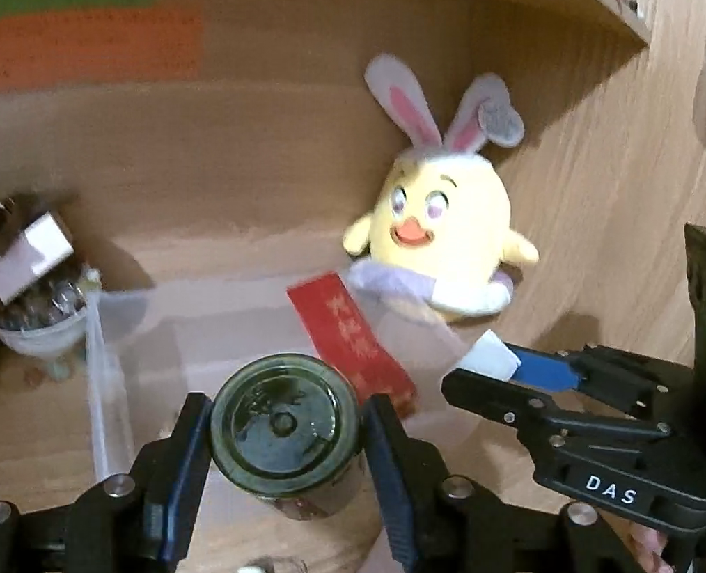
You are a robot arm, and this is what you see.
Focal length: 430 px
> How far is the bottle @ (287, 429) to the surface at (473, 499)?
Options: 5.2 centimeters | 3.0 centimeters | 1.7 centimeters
5.2 centimeters
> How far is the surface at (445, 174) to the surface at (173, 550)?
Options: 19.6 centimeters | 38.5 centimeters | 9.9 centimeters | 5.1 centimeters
38.5 centimeters
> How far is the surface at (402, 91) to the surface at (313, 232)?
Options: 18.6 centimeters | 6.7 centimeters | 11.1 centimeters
18.6 centimeters
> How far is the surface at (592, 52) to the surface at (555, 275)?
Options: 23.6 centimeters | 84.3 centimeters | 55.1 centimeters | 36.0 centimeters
23.6 centimeters
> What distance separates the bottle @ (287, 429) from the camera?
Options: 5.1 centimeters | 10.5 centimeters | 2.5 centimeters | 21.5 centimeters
10.5 centimeters
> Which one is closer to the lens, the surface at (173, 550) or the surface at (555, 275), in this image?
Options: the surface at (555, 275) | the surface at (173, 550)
the surface at (173, 550)
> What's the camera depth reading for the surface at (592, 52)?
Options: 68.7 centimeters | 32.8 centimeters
32.8 centimeters
